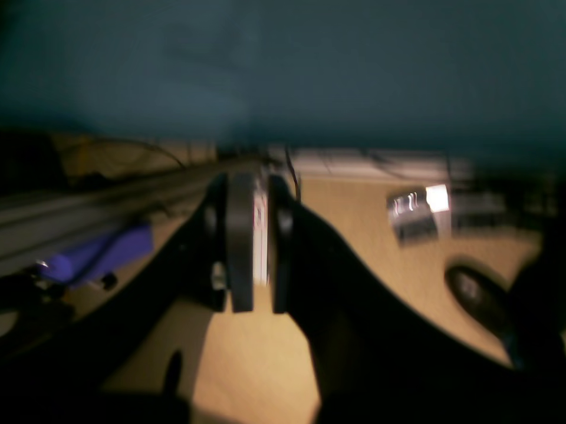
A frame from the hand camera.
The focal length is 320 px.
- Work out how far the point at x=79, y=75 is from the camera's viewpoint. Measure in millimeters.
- 182 millimeters
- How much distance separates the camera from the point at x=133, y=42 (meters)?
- 0.167 meters
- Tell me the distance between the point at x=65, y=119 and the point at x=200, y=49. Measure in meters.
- 0.104 meters
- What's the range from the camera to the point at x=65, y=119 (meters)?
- 0.192 meters
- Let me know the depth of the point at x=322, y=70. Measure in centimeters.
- 14.5 centimeters
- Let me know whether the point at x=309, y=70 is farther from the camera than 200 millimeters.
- nope
